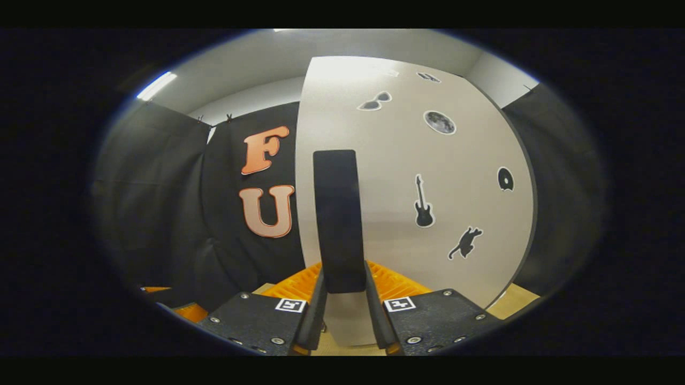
Tell me the distance from the viewpoint to the spot at (438, 156). I need it in centimetres. Just the number.
15.6
Depth of the guitar at (420, 205) from the viewer (centimetres)? Just the number.
15.7
Between the black door handle at (339, 218) and the cabinet door at (428, 160), how much farther out is the latter (centimetres)? Just the number.
3.8
does the camera sit more than 80 cm from the spot at (218, 253)
No
